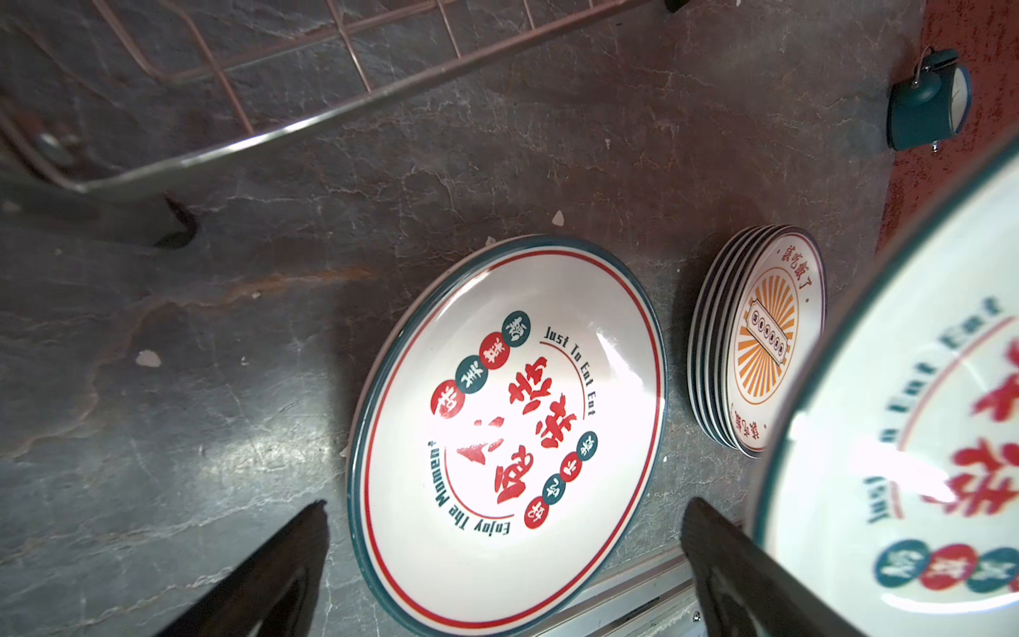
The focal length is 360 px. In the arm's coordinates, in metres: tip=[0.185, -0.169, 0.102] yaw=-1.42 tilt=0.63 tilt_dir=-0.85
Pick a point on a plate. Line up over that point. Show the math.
Plate: pixel (511, 407)
Where the gripper would land: (408, 416)
Error right in the picture: about 0.059 m
Error up in the picture: about -0.010 m (measured parallel to the ground, though from here the point appears above the landing spot)
Picture right, in the arm's axes = (cos(yaw), sin(yaw)) = (cos(-1.42), sin(-1.42)) = (0.150, -0.989)
Picture up, in the arm's axes = (-sin(yaw), cos(yaw)) = (0.989, 0.150)
Move = error right * picture right + error up * picture up = 0.059 * (0.150, -0.989) + (-0.010) * (0.989, 0.150) = (-0.001, -0.060) m
Goal = tip + move = (0.185, -0.169) + (-0.001, -0.060) = (0.184, -0.229) m
Distance to move = sqrt((-0.001)^2 + (-0.060)^2) = 0.060 m
Lined up before the move (within 0.02 m)? 0.060 >= 0.02, so no
